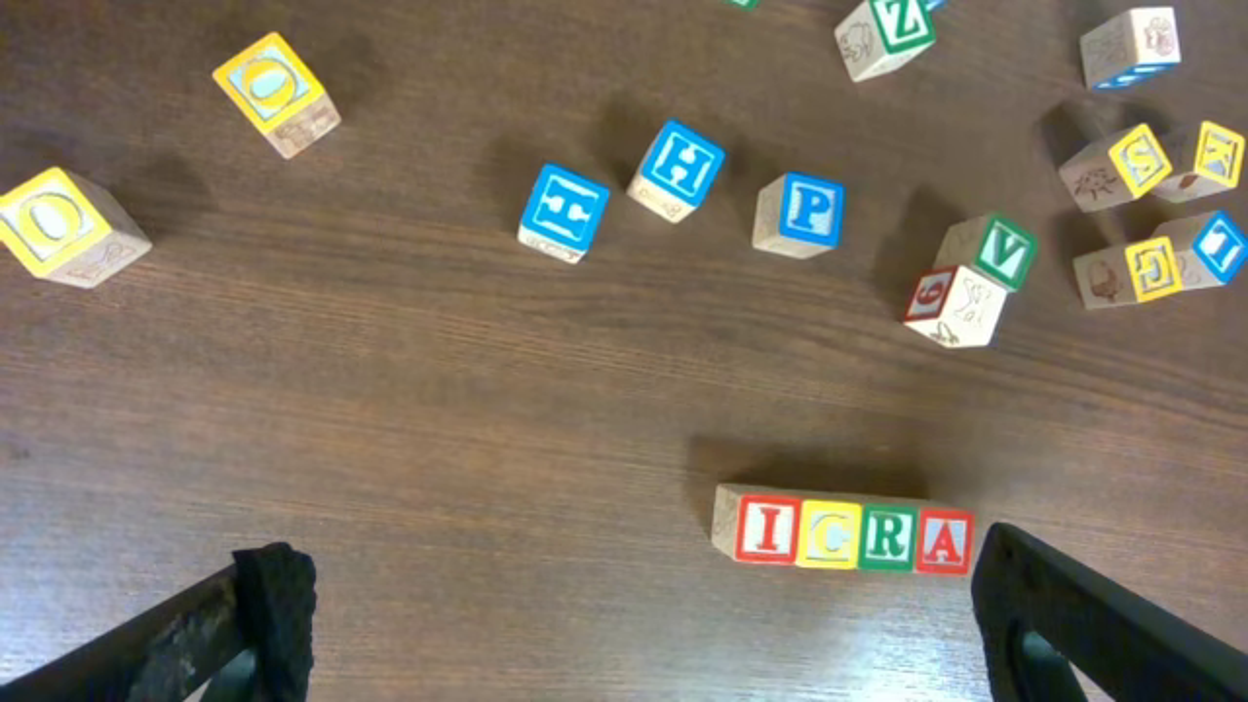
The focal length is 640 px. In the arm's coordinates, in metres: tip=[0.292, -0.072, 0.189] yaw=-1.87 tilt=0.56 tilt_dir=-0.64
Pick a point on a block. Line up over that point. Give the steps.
Block: pixel (266, 78)
Spot straight below the gripper: (532, 454)
Error right in the picture ≈ -0.109 m
Error up in the picture ≈ 0.150 m
Picture right, in the arm's axes = (cos(yaw), sin(yaw)) = (cos(-1.87), sin(-1.87)) = (-0.295, -0.956)
Picture up, in the arm's axes = (-sin(yaw), cos(yaw)) = (0.956, -0.295)
Move = error right × picture right + error up × picture up = -0.109 × (-0.295, -0.956) + 0.150 × (0.956, -0.295) = (0.176, 0.060) m
Goal = tip + move = (0.292, -0.072) + (0.176, 0.060) = (0.468, -0.012) m
Length of the move = √(0.176² + 0.060²) = 0.186 m
Lined up already (within 0.02 m)? 0.186 ≥ 0.02, so no
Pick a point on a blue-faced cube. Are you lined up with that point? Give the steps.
Blue-faced cube: pixel (560, 221)
Spot straight below the gripper: (532, 454)
Error right in the picture ≈ 0.008 m
Error up in the picture ≈ 0.101 m
Picture right, in the arm's axes = (cos(yaw), sin(yaw)) = (cos(-1.87), sin(-1.87)) = (-0.295, -0.956)
Picture up, in the arm's axes = (-sin(yaw), cos(yaw)) = (0.956, -0.295)
Move = error right × picture right + error up × picture up = 0.008 × (-0.295, -0.956) + 0.101 × (0.956, -0.295) = (0.094, -0.037) m
Goal = tip + move = (0.292, -0.072) + (0.094, -0.037) = (0.386, -0.109) m
Length of the move = √(0.094² + (-0.037)²) = 0.101 m
Lined up (within 0.02 m)? 0.101 ≥ 0.02, so no
